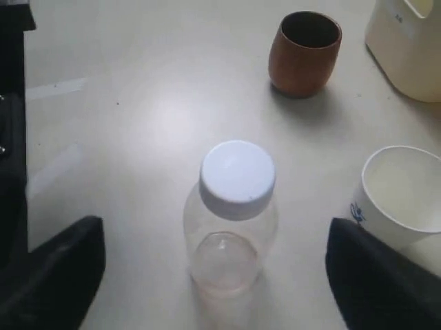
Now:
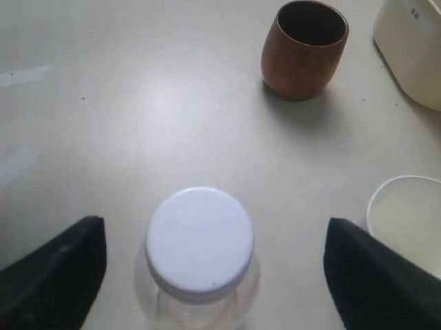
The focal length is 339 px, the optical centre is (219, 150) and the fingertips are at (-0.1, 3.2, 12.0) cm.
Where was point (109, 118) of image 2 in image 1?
[139, 119]
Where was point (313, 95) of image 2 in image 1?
[314, 92]
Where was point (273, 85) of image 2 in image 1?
[279, 85]
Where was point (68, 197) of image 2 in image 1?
[109, 187]
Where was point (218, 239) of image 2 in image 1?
[249, 174]
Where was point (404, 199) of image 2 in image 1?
[394, 168]
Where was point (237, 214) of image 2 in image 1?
[263, 158]
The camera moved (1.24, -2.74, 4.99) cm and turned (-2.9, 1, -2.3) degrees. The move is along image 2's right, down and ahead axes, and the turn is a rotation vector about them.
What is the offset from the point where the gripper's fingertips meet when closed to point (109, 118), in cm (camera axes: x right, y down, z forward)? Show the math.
Same point in image 1: (139, 119)
Lens distortion: small
Without the rotation = (139, 119) rotated by (2.9, -1, 2.3) degrees = (134, 98)
Disparity in x = 134 - 109 = 25 px
Pixels from centre = 134 - 219 = -85 px
Depth = (focal length × move right - pixels from centre × move ahead) / disparity = (339 × 1.24 - (-85) × 4.99) / 25 = (420.36 - (-424.15)) / 25 = 844.51 / 25 = 33.8 cm
Right of the camera = (x - centre x) × depth / focal length = (109 - 219) × 33.8 / 339 = -11.0 cm
Down from the camera = (y - centre y) × depth / focal length = (118 - 150) × 33.8 / 339 = -3.2 cm
Offset = (right, down, depth) - fingertips = (-11.0, -3.2, 33.8) - (-0.1, 3.2, 12.0) = (-10.9, -6.4, 21.8) cm
Is that point where the fingertips would close? no
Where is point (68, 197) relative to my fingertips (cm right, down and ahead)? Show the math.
Same point in image 1: (109, 187)
Lens distortion: small
Without the rotation = (109, 187) rotated by (2.9, -1, 2.3) degrees = (102, 165)
Disparity in x = 102 - 68 = 34 px
Pixels from centre = 102 - 219 = -117 px
Depth = (focal length × move right - pixels from centre × move ahead) / disparity = (339 × 1.24 - (-117) × 4.99) / 34 = (420.36 - (-583.83)) / 34 = 1004.19 / 34 = 29.5 cm
Right of the camera = (x - centre x) × depth / focal length = (68 - 219) × 29.5 / 339 = -13.1 cm
Down from the camera = (y - centre y) × depth / focal length = (197 - 150) × 29.5 / 339 = 4.1 cm
Offset = (right, down, depth) - fingertips = (-13.1, 4.1, 29.5) - (-0.1, 3.2, 12.0) = (-13.0, 0.9, 17.5) cm
Is that point where the fingertips would close? no
